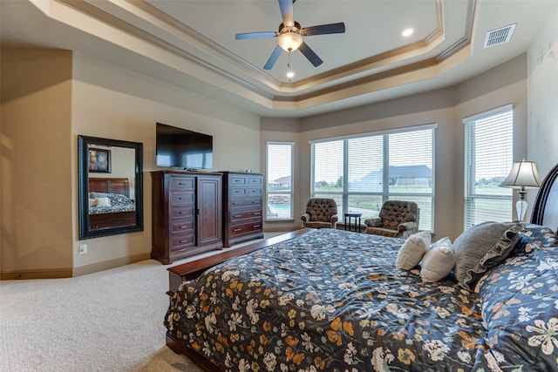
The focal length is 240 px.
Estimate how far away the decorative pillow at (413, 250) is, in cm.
167.7
